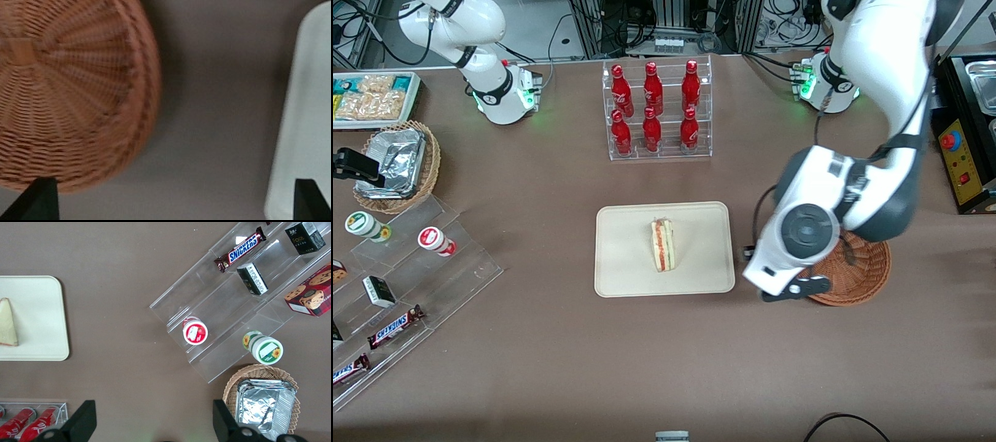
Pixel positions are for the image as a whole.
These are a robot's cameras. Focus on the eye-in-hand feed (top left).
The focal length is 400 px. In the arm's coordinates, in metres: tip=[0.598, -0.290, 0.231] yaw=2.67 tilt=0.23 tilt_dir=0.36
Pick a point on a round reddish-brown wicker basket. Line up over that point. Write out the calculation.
Round reddish-brown wicker basket: pixel (10, 40)
Going straight down, the gripper lands at: (232, 30)
Error right in the picture ≈ -0.228 m
Error up in the picture ≈ -0.016 m
Picture right, in the arm's axes = (cos(yaw), sin(yaw)) = (cos(2.67), sin(2.67)) = (-0.891, 0.454)
Picture up, in the arm's axes = (-sin(yaw), cos(yaw)) = (-0.454, -0.891)
Move = error right × picture right + error up × picture up = -0.228 × (-0.891, 0.454) + (-0.016) × (-0.454, -0.891) = (0.210, -0.089) m
New position = tip + move = (0.598, -0.290) + (0.210, -0.089) = (0.808, -0.379) m
Length of the move = √(0.210² + (-0.089)²) = 0.228 m
Lined up before moving (within 0.02 m)? 0.228 ≥ 0.02, so no
